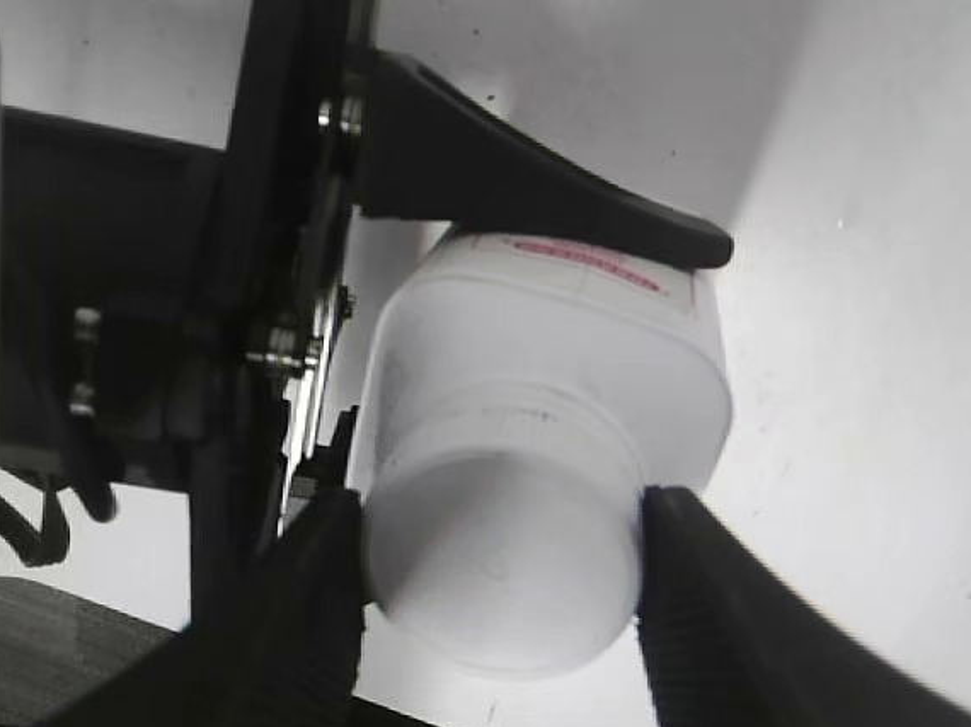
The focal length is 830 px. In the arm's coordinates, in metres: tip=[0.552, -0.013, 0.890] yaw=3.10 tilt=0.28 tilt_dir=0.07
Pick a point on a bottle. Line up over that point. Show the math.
Bottle: at (545, 378)
Going straight down, the gripper lands at: (505, 552)
Offset right in the picture ≈ 0.004 m
Offset up in the picture ≈ 0.025 m
Picture right, in the arm's axes = (cos(yaw), sin(yaw)) = (cos(3.10), sin(3.10)) = (-0.999, 0.042)
Picture up, in the arm's axes = (-sin(yaw), cos(yaw)) = (-0.042, -0.999)
Move = offset right · picture right + offset up · picture up = 0.004 · (-0.999, 0.042) + 0.025 · (-0.042, -0.999) = (-0.005, -0.025) m
Goal = tip + move = (0.552, -0.013) + (-0.005, -0.025) = (0.547, -0.038) m
Distance to move = √((-0.005)² + (-0.025)²) = 0.025 m
Already lined up (within 0.02 m)? 0.025 ≥ 0.02, so no
